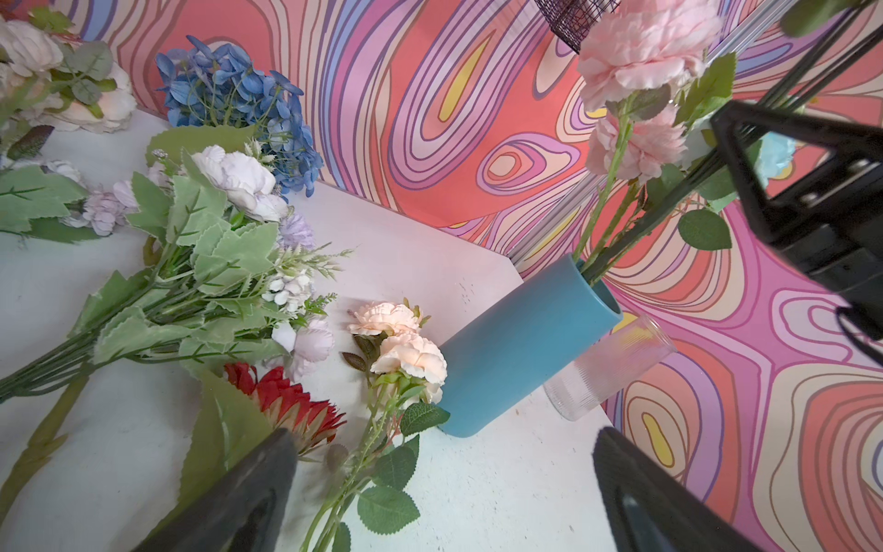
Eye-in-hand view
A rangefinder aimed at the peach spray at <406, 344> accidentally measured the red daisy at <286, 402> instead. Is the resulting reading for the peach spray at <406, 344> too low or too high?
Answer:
Too low.
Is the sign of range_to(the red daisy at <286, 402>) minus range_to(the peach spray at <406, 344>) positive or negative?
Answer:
Negative.
